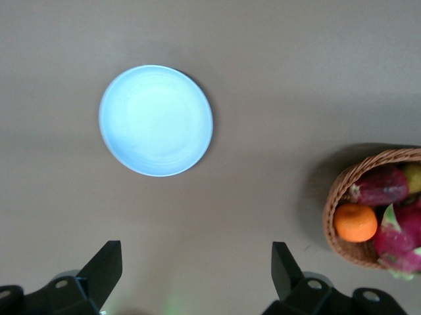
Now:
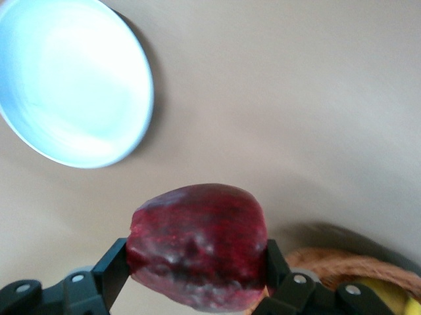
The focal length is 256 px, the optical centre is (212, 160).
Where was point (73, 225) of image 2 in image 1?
[180, 222]
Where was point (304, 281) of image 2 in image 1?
on the gripper
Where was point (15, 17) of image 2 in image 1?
[110, 97]
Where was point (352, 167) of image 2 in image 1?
[351, 100]
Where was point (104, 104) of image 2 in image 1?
[177, 128]
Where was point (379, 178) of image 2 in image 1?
[372, 100]
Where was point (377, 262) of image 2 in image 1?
[393, 150]
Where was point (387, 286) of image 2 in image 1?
[408, 165]
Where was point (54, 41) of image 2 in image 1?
[134, 101]
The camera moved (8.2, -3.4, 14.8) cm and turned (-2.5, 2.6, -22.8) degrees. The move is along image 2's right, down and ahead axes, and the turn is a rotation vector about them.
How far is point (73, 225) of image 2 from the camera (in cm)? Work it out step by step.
Match in image 1: (180, 222)
Lens distortion: small
With the camera's turn undone = (180, 222) rotated by (2.5, -2.6, 22.8) degrees = (149, 192)
Parallax in x = 149 - 73 = 76 px
Pixels from centre = 149 - 212 = -63 px
Depth = (focal length × move right - pixels from centre × move ahead) / parallax = (256 × 8.2 - (-63) × 14.8) / 76 = (2099.2 - (-932.4)) / 76 = 3031.6 / 76 = 39.9 cm
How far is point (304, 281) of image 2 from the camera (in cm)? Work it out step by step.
Match in image 1: it moves with the camera, so can't triangulate
Depth ≈ 10.6 cm
